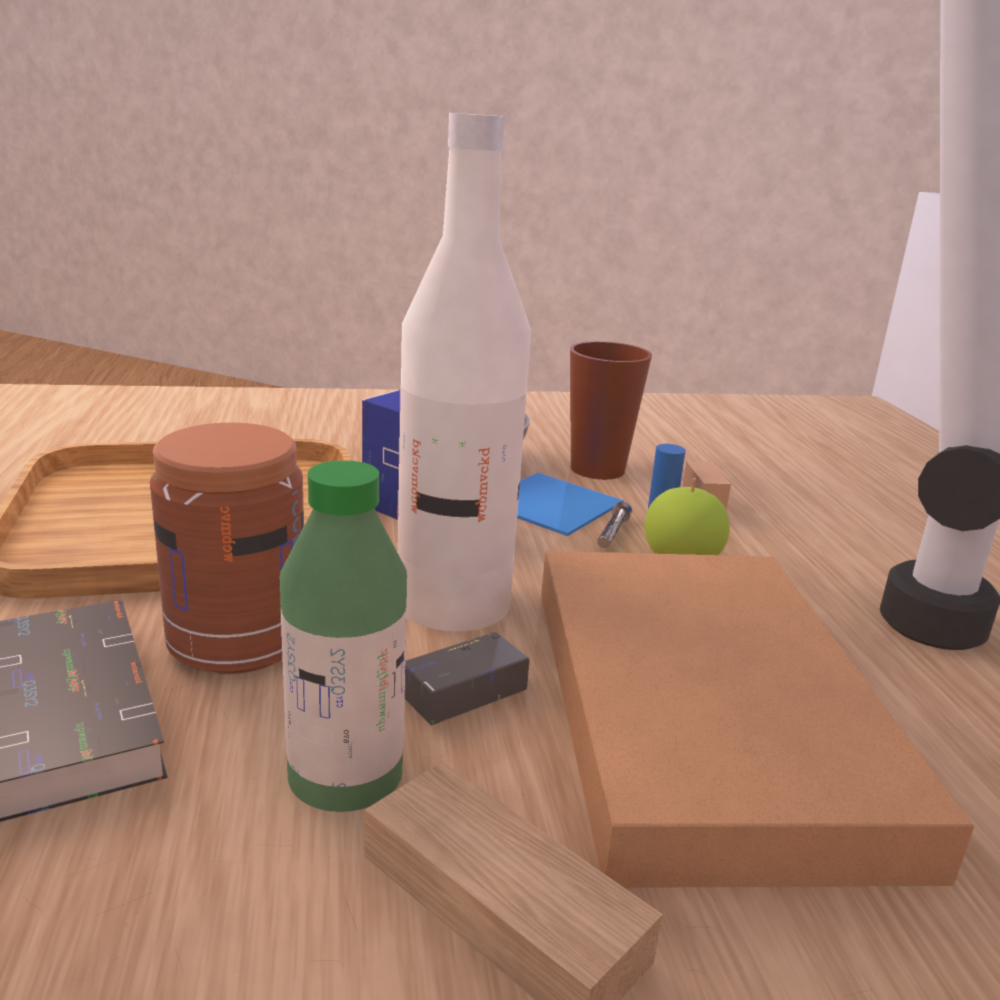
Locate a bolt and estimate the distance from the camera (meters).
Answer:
[614, 523], 0.712 meters

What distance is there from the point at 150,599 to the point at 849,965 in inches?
17.56

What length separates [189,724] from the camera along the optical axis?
0.476 meters

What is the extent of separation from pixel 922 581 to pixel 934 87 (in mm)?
2657

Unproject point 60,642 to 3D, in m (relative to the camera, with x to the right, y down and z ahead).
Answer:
(-0.241, 0.078, 0.499)

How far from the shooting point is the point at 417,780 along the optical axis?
40.9cm

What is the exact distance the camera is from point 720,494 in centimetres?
74.8

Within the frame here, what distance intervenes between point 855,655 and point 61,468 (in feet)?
2.084

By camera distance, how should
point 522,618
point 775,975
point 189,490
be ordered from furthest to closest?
point 522,618
point 189,490
point 775,975

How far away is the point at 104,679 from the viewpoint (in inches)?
18.52

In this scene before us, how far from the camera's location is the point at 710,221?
308.2 cm

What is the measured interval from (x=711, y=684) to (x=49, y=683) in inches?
13.41

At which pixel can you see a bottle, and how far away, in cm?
(343, 645), 38.8 cm

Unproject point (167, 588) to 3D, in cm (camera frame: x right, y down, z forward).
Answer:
(-18.4, 4.9, 50.3)

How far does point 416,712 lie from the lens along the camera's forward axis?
497 millimetres

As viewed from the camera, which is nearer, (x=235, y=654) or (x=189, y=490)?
(x=189, y=490)

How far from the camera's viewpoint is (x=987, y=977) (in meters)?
0.363

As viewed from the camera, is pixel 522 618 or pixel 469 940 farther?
pixel 522 618

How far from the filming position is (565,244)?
3.312 metres
